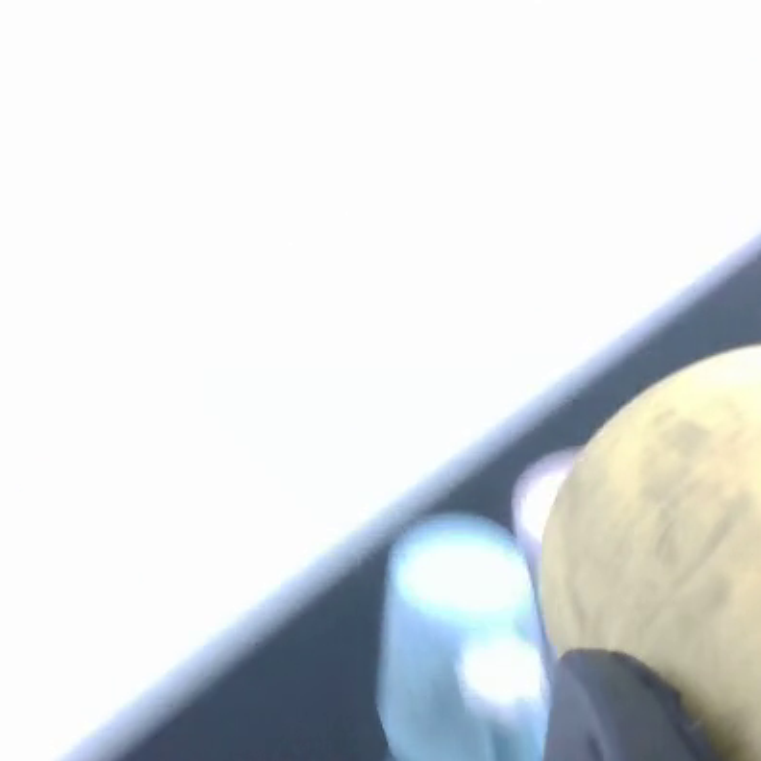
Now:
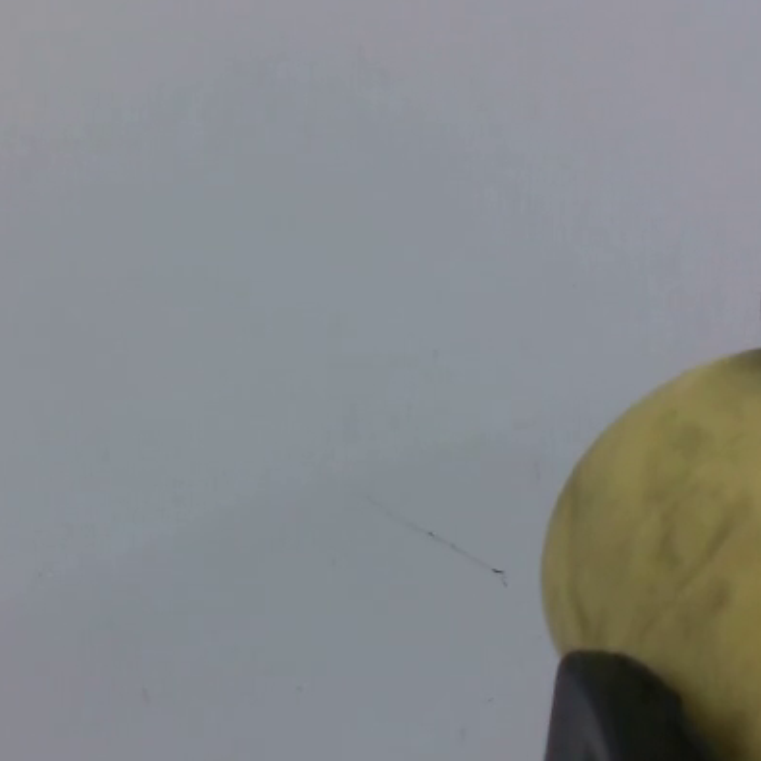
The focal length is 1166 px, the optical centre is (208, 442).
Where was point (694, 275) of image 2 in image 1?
out of view
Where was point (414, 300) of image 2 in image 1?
out of view
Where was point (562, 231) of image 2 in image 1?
out of view
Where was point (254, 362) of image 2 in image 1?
out of view
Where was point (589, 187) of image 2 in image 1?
out of view
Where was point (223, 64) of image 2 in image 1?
out of view
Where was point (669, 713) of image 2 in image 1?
on the gripper
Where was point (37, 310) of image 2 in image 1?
out of view
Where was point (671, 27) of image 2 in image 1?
out of view
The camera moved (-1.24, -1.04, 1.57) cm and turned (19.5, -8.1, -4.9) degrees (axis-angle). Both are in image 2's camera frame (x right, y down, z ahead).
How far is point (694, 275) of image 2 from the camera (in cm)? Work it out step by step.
Same point in image 1: out of view, so can't triangulate
Estimated depth ≈ 52.7 cm
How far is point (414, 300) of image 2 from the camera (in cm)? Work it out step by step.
Same point in image 1: out of view, so can't triangulate
Estimated depth ≈ 51.7 cm
